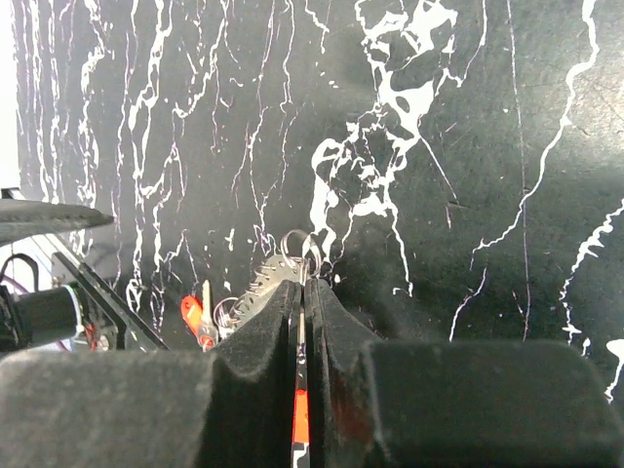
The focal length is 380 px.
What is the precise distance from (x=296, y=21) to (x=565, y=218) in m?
0.163

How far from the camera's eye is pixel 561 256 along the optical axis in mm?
141

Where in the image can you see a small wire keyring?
(302, 244)

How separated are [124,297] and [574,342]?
0.380 metres

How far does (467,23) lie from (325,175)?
0.306 ft

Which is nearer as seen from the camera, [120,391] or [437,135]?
[120,391]

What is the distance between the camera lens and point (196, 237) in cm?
29.1

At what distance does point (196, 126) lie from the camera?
273 mm

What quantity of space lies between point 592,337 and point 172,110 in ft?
0.955

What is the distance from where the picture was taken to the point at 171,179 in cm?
30.3

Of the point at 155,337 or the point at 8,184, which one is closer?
the point at 155,337

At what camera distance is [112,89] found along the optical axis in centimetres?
34.9

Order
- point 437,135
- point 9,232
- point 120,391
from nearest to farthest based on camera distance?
point 120,391 → point 9,232 → point 437,135

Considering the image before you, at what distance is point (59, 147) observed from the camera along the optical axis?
1.488ft

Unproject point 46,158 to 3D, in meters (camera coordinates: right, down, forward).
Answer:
(-0.343, -0.102, 0.488)

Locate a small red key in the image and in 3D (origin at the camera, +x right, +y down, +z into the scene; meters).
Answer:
[195, 317], at (-0.092, 0.063, 0.302)

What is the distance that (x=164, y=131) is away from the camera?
30.2 centimetres

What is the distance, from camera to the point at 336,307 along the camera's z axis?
11.0 centimetres

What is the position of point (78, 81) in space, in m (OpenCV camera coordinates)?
(-0.243, -0.162, 0.394)
